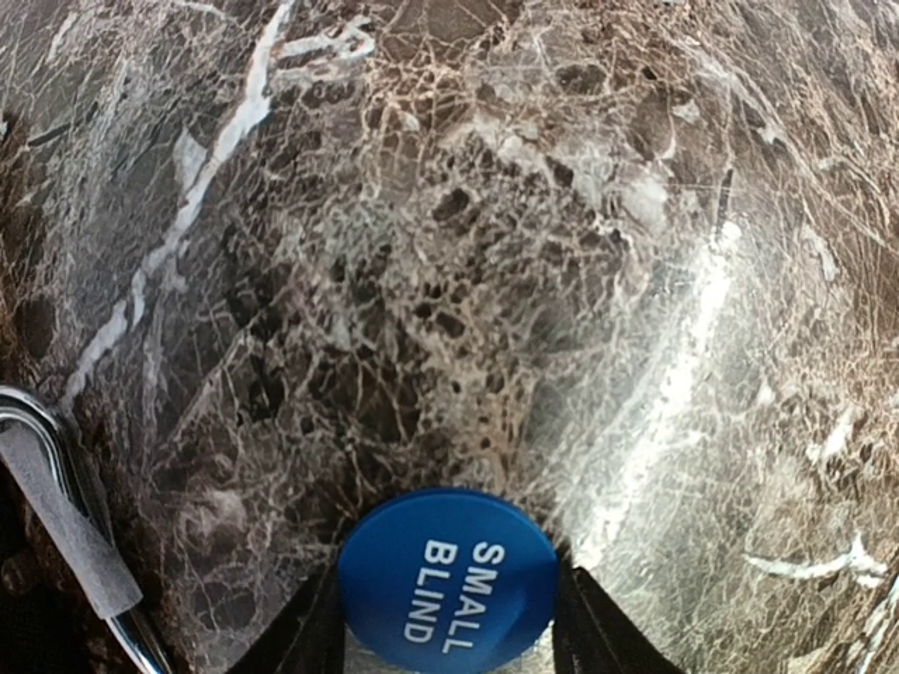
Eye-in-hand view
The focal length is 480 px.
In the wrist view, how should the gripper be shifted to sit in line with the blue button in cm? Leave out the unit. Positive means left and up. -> 0.0, 0.8
